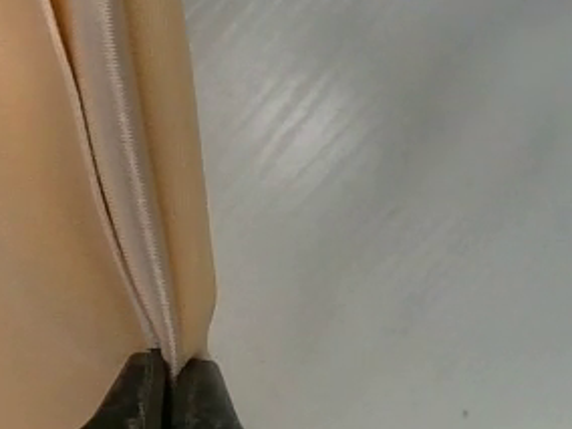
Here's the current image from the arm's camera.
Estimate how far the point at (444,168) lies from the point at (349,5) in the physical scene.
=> About 52 mm.
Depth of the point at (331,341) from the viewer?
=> About 226 mm.
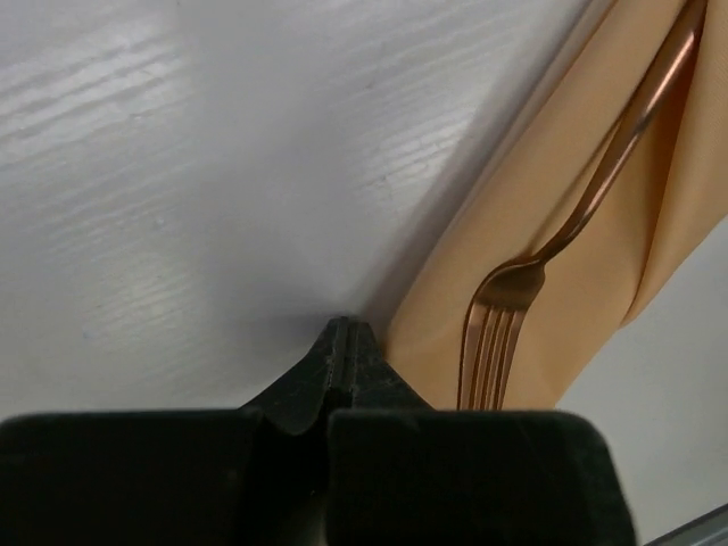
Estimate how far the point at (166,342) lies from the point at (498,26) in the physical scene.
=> About 132 mm.
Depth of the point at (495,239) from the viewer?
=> About 139 mm.
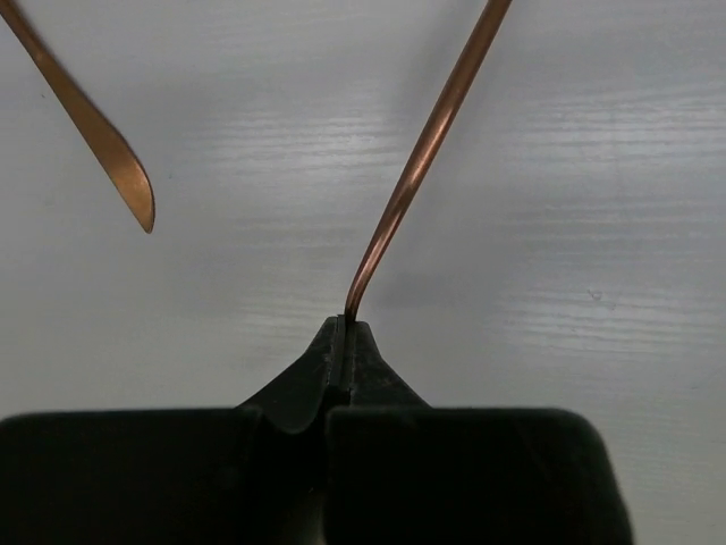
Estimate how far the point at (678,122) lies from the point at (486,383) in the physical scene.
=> About 117 mm.
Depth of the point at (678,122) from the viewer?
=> About 146 mm.
